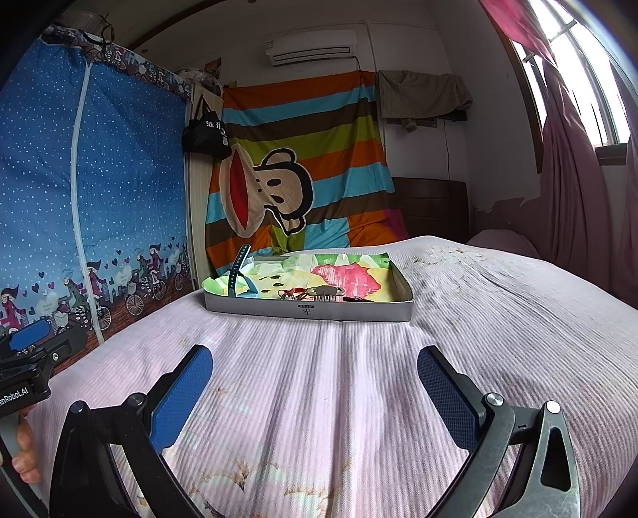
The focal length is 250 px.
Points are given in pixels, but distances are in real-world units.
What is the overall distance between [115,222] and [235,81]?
1827 millimetres

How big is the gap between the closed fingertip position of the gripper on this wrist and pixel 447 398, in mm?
74

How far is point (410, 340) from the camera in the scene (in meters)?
0.288

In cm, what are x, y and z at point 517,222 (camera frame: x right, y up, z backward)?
(115.7, 31.7, -101.5)

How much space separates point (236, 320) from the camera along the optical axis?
14.25 inches

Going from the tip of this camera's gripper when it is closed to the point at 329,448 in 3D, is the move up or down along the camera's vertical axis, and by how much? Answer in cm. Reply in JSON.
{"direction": "down", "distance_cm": 9.6}

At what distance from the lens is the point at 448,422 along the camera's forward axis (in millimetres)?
71

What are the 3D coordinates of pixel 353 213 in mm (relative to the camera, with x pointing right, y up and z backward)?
(250, 411, -1528)

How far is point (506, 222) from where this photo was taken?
1.135 meters

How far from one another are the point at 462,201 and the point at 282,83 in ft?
5.594

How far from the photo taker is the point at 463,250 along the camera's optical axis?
0.555 metres

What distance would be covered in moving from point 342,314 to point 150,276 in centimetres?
95.2

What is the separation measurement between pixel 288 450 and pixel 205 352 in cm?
11.3

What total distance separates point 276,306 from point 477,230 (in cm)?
177.4

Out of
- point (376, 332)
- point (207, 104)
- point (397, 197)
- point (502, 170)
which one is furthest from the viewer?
point (397, 197)

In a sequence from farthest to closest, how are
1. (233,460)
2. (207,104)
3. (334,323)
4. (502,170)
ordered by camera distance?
(207,104)
(502,170)
(334,323)
(233,460)

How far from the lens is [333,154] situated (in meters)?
1.593

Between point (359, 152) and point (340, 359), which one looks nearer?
point (340, 359)

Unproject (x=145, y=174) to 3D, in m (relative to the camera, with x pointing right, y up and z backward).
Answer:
(-0.764, 0.464, -0.839)

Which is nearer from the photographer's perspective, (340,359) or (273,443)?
(273,443)

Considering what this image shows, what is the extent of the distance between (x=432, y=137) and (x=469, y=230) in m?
0.791

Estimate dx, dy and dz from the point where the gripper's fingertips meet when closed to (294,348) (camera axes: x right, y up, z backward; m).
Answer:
(-0.026, -0.050, -0.164)

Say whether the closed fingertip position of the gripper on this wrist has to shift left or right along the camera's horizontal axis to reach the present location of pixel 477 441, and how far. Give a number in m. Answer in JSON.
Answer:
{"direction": "right", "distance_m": 0.050}

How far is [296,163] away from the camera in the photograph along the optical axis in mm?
1631

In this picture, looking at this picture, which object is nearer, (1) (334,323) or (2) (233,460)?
(2) (233,460)

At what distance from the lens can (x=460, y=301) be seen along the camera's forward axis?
34.0cm

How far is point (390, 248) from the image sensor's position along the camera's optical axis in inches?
26.03
